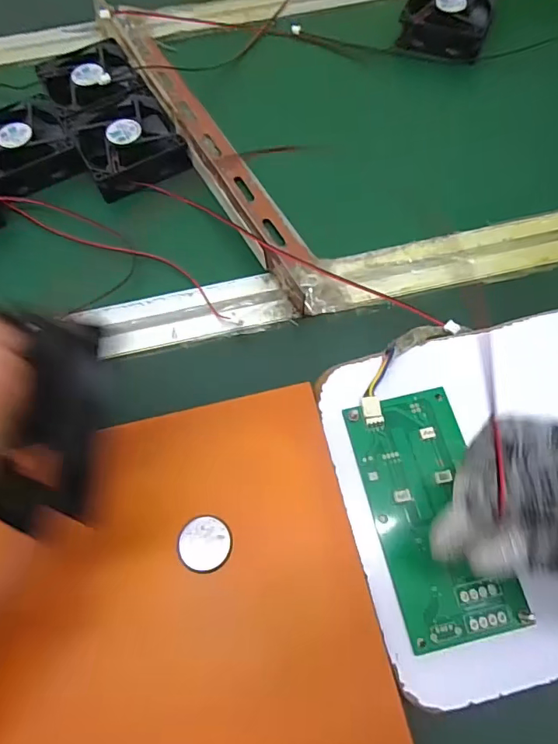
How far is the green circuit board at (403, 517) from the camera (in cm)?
27.3
